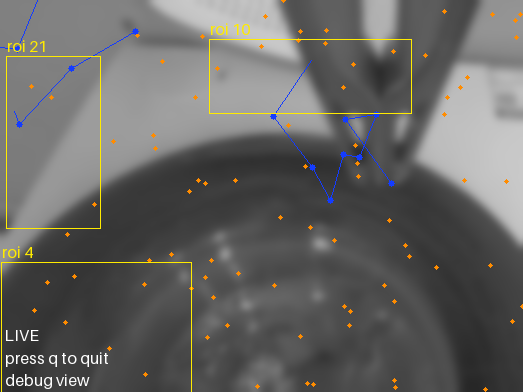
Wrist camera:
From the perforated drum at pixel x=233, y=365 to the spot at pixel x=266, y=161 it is 19.9 centimeters.
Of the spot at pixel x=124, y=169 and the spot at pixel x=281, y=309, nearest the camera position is the spot at pixel x=281, y=309.
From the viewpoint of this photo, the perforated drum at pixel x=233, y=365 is 43.5 centimeters away.
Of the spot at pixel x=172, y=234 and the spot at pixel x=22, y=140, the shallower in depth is the spot at pixel x=172, y=234.
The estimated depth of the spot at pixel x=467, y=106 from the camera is 53.8 centimeters.
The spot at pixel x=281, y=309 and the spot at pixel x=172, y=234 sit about 12.8 centimeters from each other.
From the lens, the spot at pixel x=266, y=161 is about 46.5 centimeters away.
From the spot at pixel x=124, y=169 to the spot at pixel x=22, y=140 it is 53.6 centimeters.
